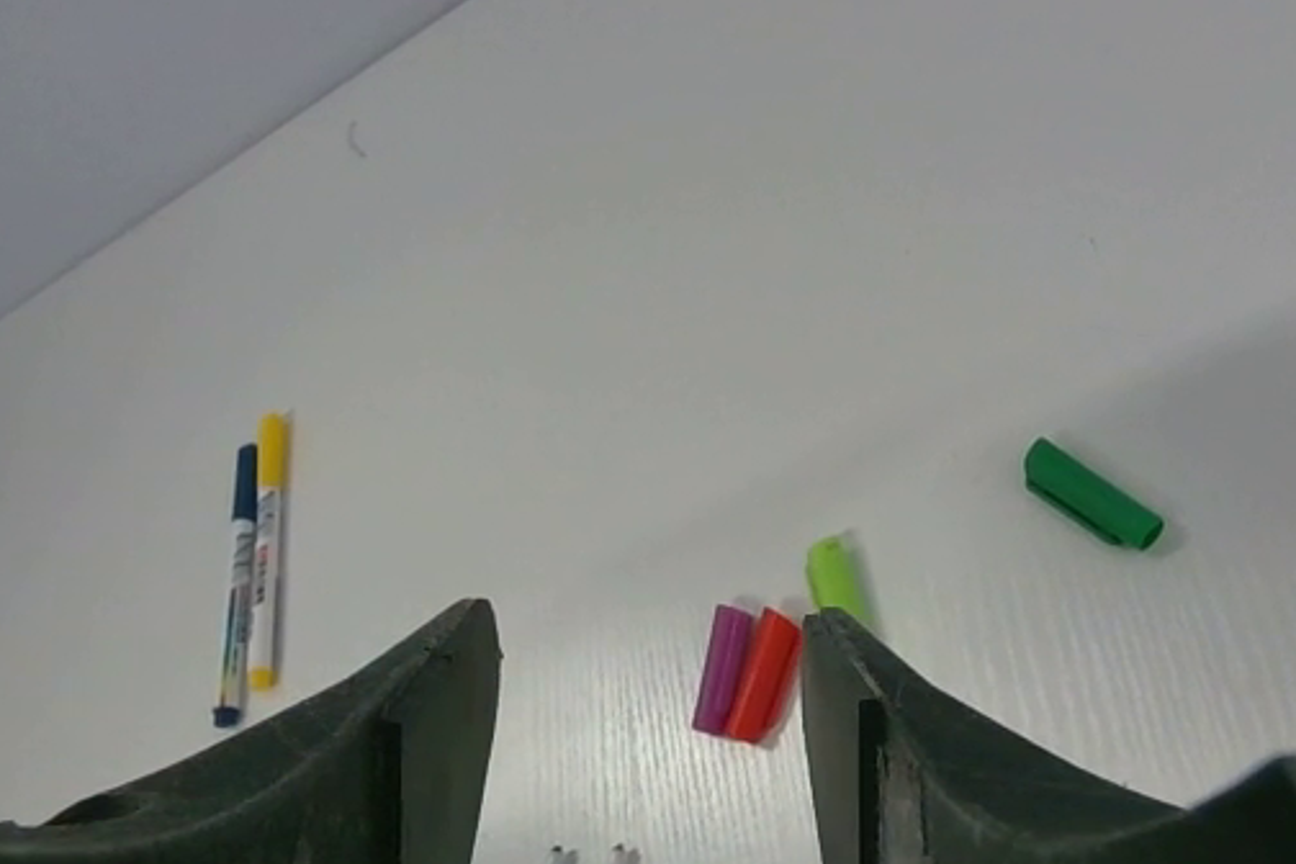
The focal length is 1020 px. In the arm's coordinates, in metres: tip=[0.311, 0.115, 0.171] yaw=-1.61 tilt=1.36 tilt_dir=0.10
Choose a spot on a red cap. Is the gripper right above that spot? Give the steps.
Red cap: at (775, 646)
Going straight down, the gripper lands at: (991, 781)
Error right in the picture ≈ -0.060 m
Error up in the picture ≈ 0.045 m
Picture right, in the arm's axes = (cos(yaw), sin(yaw)) = (cos(-1.61), sin(-1.61)) = (-0.039, -0.999)
Picture up, in the arm's axes = (-sin(yaw), cos(yaw)) = (0.999, -0.039)
Move = error right · picture right + error up · picture up = -0.060 · (-0.039, -0.999) + 0.045 · (0.999, -0.039) = (0.047, 0.058) m
Goal = tip + move = (0.311, 0.115) + (0.047, 0.058) = (0.358, 0.173) m
Distance to move = √(0.047² + 0.058²) = 0.075 m
Lined up (within 0.02 m)? 0.075 ≥ 0.02, so no
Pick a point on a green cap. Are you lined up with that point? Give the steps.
Green cap: at (1055, 474)
Going straight down, the gripper lands at: (991, 781)
Error right in the picture ≈ 0.031 m
Error up in the picture ≈ 0.080 m
Picture right, in the arm's axes = (cos(yaw), sin(yaw)) = (cos(-1.61), sin(-1.61)) = (-0.039, -0.999)
Picture up, in the arm's axes = (-sin(yaw), cos(yaw)) = (0.999, -0.039)
Move = error right · picture right + error up · picture up = 0.031 · (-0.039, -0.999) + 0.080 · (0.999, -0.039) = (0.079, -0.034) m
Goal = tip + move = (0.311, 0.115) + (0.079, -0.034) = (0.390, 0.081) m
Distance to move = √(0.079² + (-0.034)²) = 0.086 m
Lined up (within 0.02 m)? 0.086 ≥ 0.02, so no
